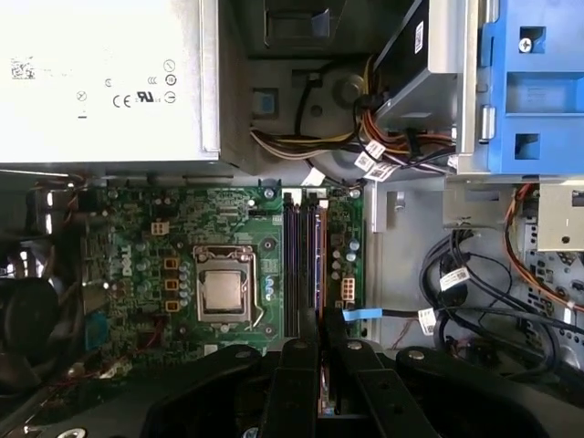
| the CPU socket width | 4.8cm |
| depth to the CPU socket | 30.6cm |
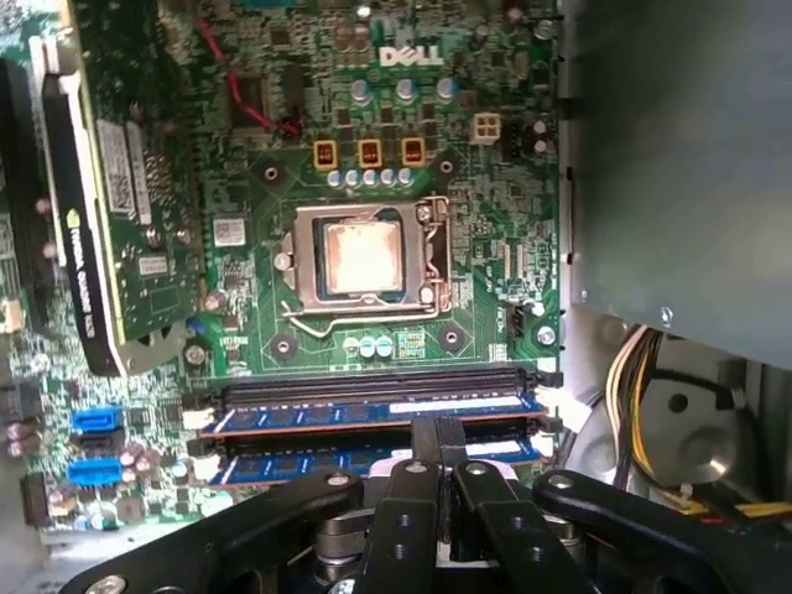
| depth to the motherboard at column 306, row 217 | 20.7cm |
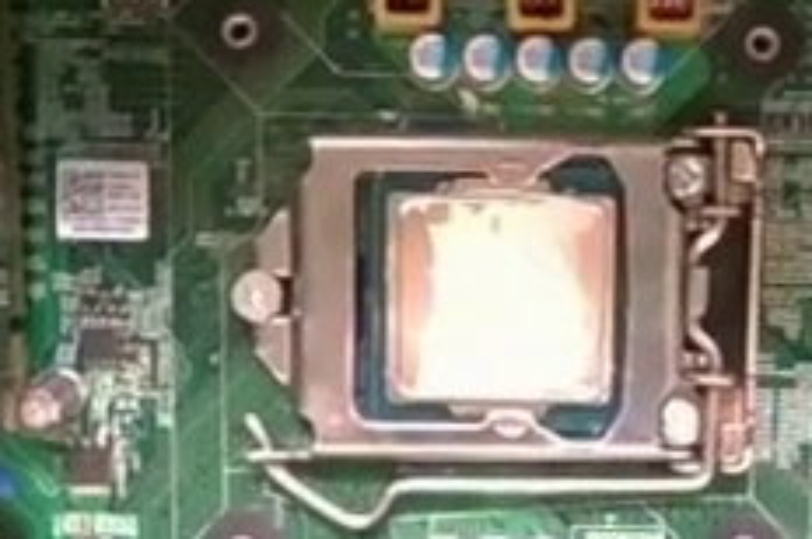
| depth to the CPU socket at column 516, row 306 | 19.9cm |
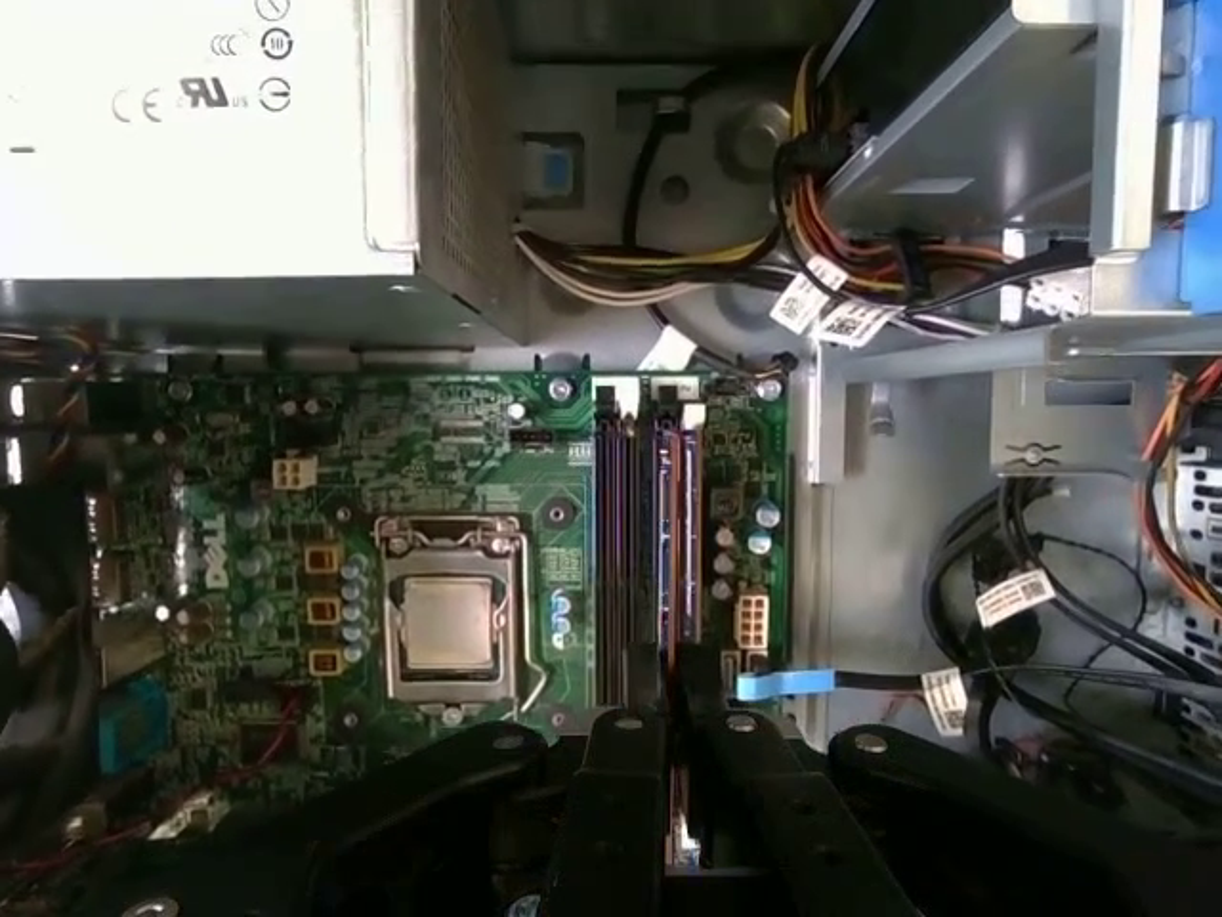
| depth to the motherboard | 26.5cm |
